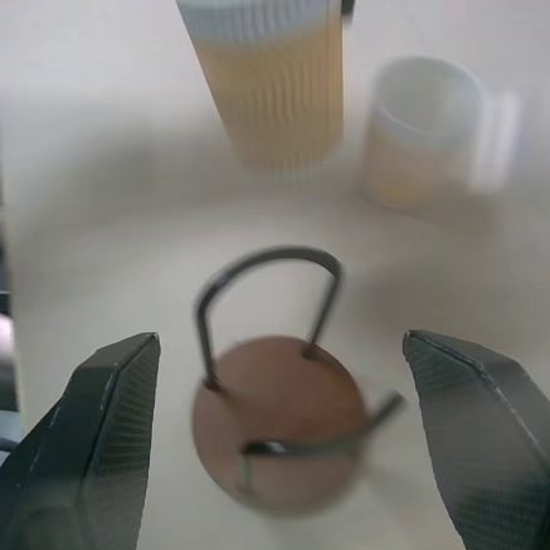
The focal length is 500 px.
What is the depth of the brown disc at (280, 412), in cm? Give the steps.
Actual span ≈ 10.3 cm
Edge pixels: (257, 507), (298, 340)
Apparent span = √((298 - 257)² + (507 - 340)²) = 172 px
Depth = focal length × actual span / apparent span = 500 × 10.3 / 172 = 29.9 cm
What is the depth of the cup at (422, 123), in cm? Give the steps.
Actual span ≈ 10.2 cm
Edge pixels: (403, 206), (438, 58)
Apparent span = √((438 - 403)² + (206 - 58)²) = 152 px
Depth = focal length × actual span / apparent span = 500 × 10.2 / 152 = 33.6 cm
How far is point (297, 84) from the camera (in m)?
0.20
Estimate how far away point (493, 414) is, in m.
0.07
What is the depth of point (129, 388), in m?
0.08
